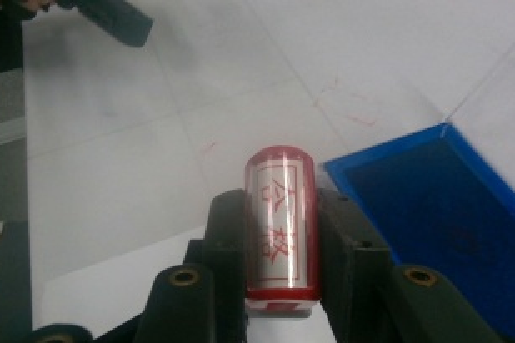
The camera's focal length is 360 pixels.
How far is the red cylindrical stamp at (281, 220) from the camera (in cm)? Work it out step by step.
Actual size ≈ 4.5 cm
Endpoints: (281, 147), (283, 312)
Apparent size = sqrt((283 - 281)^2 + (312 - 147)^2) = 165 px
Depth = focal length * actual size / apparent size = 360 * 4.5 / 165 = 9.8 cm
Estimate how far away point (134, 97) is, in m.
0.267
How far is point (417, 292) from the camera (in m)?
0.066
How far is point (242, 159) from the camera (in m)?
0.230
